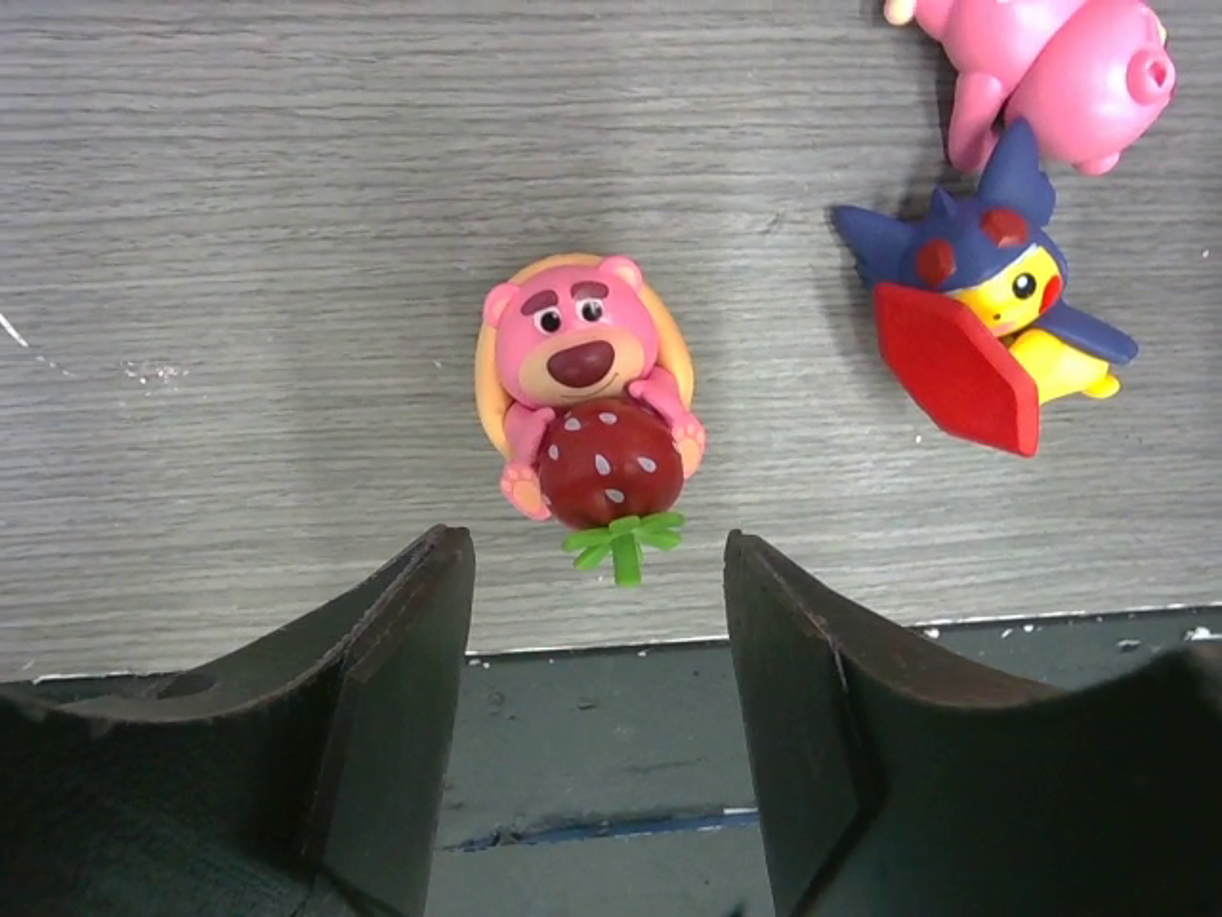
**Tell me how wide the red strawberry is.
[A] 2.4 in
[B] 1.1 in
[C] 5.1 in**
B

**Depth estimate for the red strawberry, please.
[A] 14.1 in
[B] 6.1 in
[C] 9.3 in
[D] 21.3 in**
B

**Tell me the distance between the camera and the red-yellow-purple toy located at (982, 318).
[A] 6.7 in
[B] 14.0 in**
A

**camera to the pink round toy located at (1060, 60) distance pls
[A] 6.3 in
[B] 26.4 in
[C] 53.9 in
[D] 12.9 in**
A

